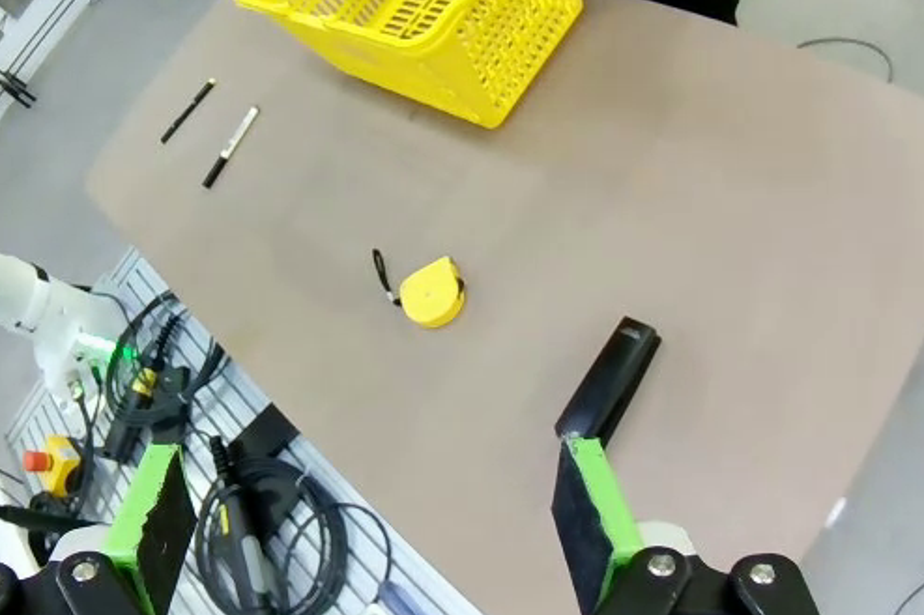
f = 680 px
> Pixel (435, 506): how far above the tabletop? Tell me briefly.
It's 0.0 cm up.
